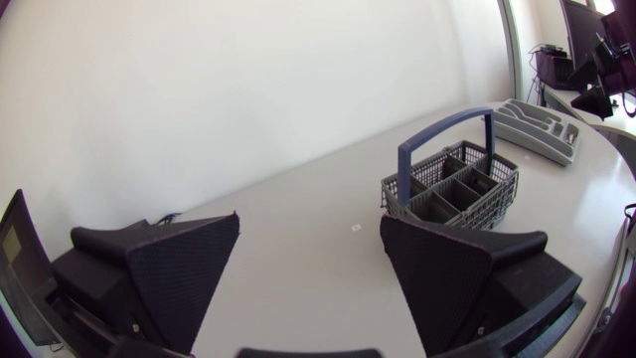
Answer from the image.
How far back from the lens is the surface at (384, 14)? 661 mm
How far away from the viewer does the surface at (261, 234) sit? 526 mm
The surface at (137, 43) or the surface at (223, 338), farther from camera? The surface at (137, 43)
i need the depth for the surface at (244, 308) 341 mm
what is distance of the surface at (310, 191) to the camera 630 mm
